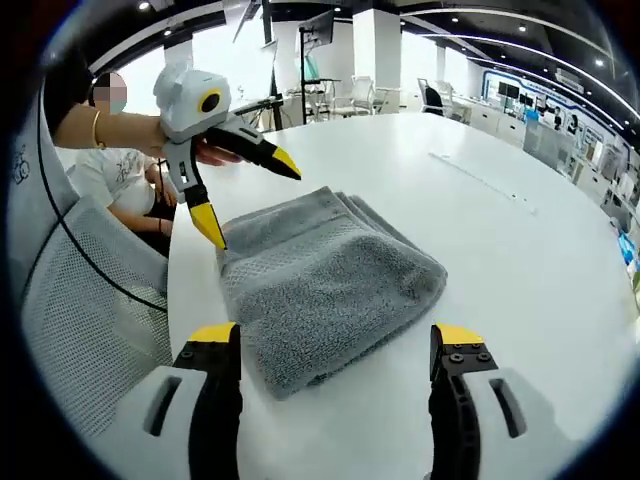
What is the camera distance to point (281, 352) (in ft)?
0.41

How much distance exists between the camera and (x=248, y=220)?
9.70 inches

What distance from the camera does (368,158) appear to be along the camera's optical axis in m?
0.42

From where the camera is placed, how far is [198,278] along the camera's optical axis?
212 mm

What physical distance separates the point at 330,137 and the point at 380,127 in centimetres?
20.7

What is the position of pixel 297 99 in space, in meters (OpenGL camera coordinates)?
(-0.355, 1.449, -1.943)

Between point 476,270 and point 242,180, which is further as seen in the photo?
point 242,180

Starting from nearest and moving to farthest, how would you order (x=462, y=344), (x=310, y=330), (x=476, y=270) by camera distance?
1. (x=462, y=344)
2. (x=310, y=330)
3. (x=476, y=270)

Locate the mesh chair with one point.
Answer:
(75, 300)

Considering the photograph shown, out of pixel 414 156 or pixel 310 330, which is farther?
pixel 414 156

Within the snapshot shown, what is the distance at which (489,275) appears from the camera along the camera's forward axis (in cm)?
18.5

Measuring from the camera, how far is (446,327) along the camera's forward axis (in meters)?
0.09

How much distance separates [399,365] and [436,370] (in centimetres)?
7.9

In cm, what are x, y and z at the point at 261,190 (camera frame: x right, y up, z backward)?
(-12.0, 7.4, -34.9)

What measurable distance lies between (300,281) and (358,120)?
2.484 ft

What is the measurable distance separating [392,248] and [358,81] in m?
3.71

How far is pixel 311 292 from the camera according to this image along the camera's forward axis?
16.4 centimetres

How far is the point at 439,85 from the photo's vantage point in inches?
82.40
